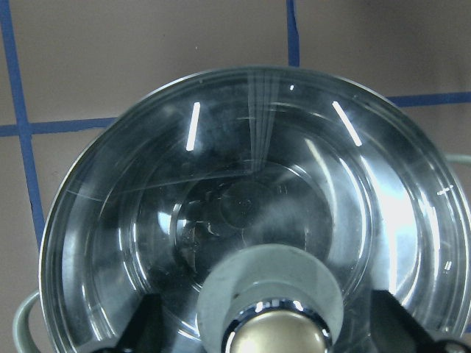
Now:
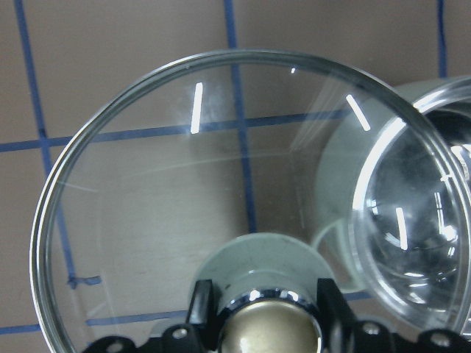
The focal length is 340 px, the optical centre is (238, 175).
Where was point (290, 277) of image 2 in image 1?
moved
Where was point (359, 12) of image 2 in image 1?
out of view
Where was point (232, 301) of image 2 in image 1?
moved
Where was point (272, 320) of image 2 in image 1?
moved
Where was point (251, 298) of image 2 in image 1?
moved
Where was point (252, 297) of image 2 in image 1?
moved
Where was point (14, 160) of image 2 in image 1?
out of view
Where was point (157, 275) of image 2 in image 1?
out of view
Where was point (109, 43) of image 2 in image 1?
out of view
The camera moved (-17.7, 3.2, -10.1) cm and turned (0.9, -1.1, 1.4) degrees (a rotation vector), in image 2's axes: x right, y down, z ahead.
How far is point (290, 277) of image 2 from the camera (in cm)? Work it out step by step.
Same point in image 1: it moved, so can't triangulate
Estimated depth ~ 14.7 cm
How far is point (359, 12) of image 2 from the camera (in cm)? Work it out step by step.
Same point in image 1: out of view, so can't triangulate
Estimated depth ~ 39.2 cm
